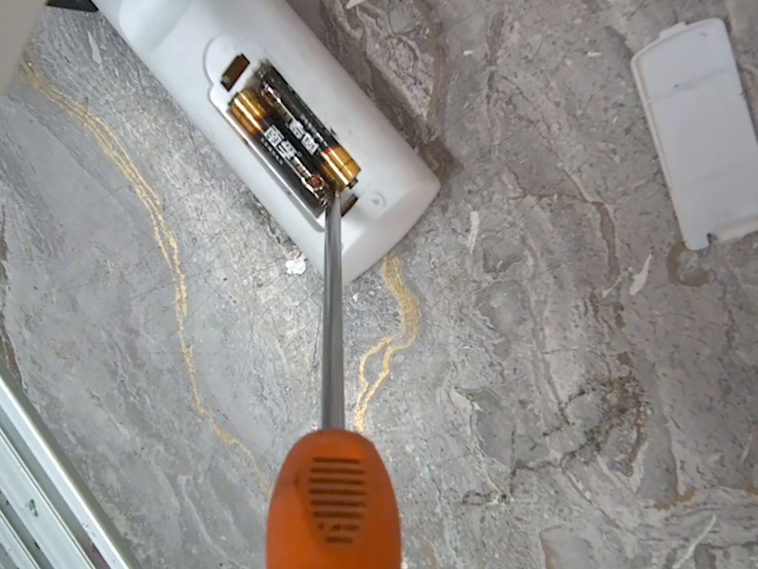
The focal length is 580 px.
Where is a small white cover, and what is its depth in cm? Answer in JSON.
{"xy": [703, 132], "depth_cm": 17.3}
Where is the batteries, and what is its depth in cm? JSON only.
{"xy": [293, 138], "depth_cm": 19.0}
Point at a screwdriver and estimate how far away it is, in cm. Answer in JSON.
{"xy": [335, 531], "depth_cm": 8.7}
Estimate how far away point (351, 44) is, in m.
0.199
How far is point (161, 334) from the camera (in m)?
0.242
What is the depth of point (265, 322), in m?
0.228
